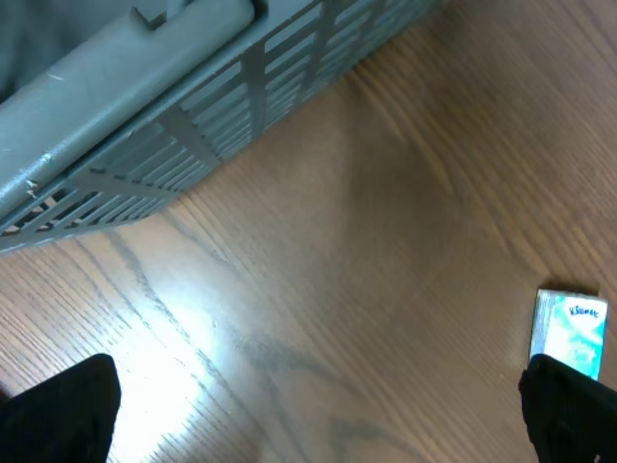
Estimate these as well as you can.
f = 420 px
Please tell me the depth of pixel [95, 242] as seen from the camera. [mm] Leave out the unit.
345

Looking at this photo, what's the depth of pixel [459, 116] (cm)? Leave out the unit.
36.9

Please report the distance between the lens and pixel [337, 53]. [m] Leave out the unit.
0.241

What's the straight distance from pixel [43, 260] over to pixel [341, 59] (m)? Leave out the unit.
0.282

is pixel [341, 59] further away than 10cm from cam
yes

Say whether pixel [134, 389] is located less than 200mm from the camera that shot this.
no

